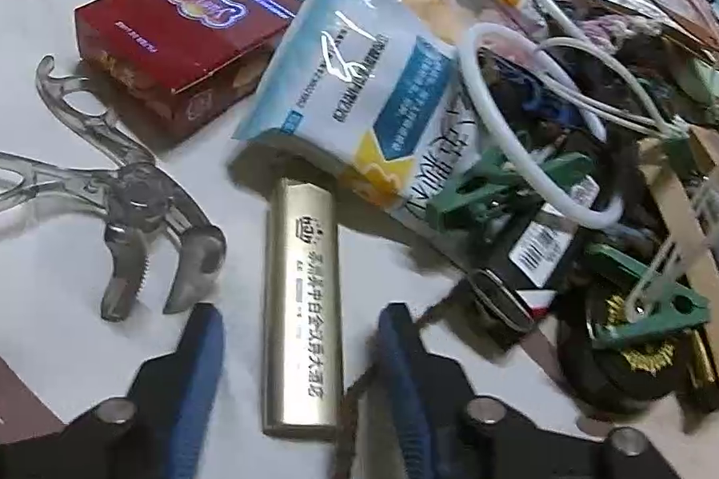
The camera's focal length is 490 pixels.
Q: Can you tell me which is farther away, the red box @ <193, 37> or the gold lighter @ <303, 309>?
[a] the gold lighter
[b] the red box
A: b
Q: What's the camera depth reading for the blue-white packet @ <357, 85>?
[a] 25 cm
[b] 14 cm
[c] 44 cm
[d] 78 cm
A: b
Q: Set the gripper width for the gold lighter @ <303, 309>: how wide is it?
[a] 2 cm
[b] 4 cm
A: a
Q: Judging from the image, how far is the blue-white packet @ <357, 85> from the red box @ <193, 37>?
[a] 11 cm
[b] 8 cm
[c] 4 cm
[d] 5 cm
A: d
